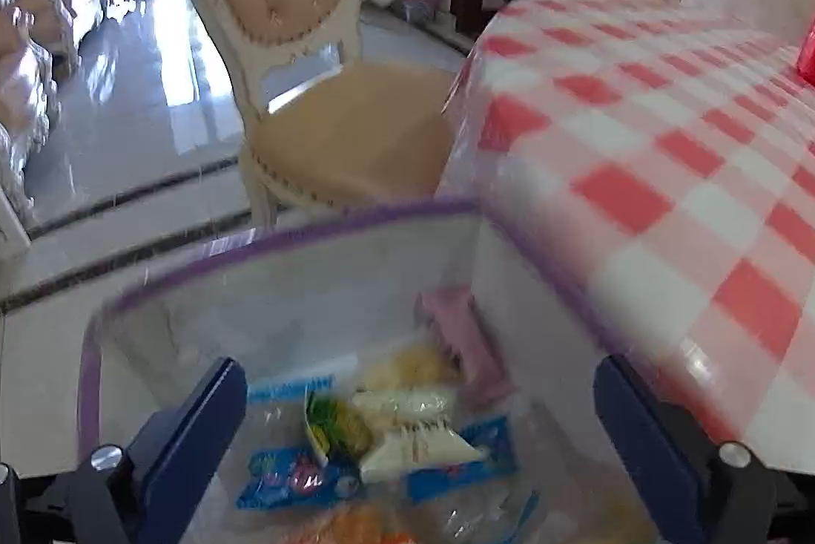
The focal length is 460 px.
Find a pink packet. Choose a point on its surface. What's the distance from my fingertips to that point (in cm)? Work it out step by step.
Where the fingertips would meet: pixel (421, 357), depth ≈ 13.1 cm
Pink packet: pixel (450, 310), depth ≈ 32.2 cm
Forward = object depth − fingertip depth = 32.2 − 13.1 = 19.1 cm
Right of the fingertips ≈ 2.1 cm
Down from the fingertips ≈ 1.7 cm
Straight-line distance = √(forward² + right² + down²) = √(19.1² + 2.1² + 1.7²) = 19.3 cm
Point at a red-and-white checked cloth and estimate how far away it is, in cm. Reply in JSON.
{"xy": [660, 145], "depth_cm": 32.5}
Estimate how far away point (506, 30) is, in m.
0.493
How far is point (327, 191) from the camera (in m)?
0.753
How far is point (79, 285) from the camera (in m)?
1.098
